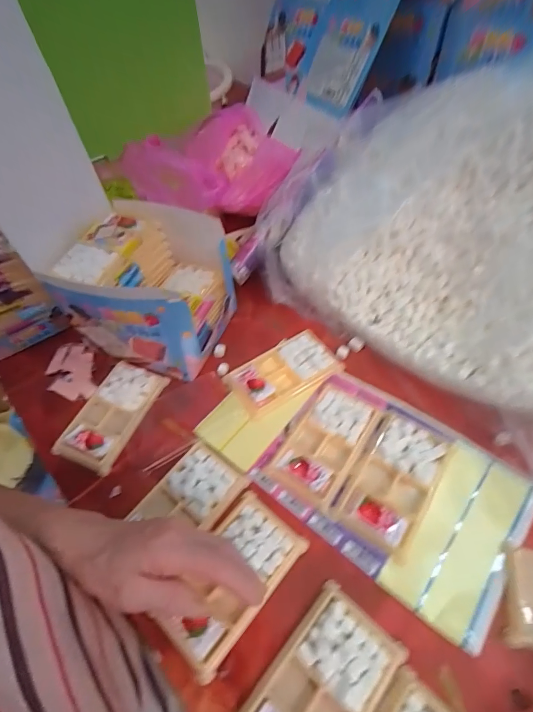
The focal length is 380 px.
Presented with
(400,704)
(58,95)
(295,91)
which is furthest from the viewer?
(295,91)

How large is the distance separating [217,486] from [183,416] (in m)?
0.102

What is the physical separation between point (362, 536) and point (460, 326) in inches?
11.33

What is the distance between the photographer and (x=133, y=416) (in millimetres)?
464

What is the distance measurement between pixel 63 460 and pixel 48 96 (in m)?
0.410

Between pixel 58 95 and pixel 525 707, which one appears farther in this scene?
pixel 58 95

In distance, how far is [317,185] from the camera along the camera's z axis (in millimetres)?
558

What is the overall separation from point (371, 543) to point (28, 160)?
638 mm

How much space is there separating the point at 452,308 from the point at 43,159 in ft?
1.925

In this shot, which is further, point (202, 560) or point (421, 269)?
point (421, 269)

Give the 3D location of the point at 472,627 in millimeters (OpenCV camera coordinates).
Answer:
(174, 230, 322)

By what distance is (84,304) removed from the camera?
43.8 centimetres

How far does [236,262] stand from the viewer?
1.754 feet

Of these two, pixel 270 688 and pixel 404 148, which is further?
pixel 404 148

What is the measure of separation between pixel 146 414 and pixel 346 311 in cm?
29.0

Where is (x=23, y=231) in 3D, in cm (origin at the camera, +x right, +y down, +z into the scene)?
(-40.6, -20.8, 63.5)

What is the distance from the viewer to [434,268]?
1.741 feet

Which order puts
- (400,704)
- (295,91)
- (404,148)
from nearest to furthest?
(400,704), (404,148), (295,91)

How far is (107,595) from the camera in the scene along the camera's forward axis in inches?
10.22

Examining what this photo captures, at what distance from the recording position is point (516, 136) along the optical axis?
47.1 cm

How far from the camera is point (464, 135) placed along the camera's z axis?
506 mm

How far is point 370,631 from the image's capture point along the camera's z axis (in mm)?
325

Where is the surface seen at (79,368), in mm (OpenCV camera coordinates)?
(-260, 17, 526)
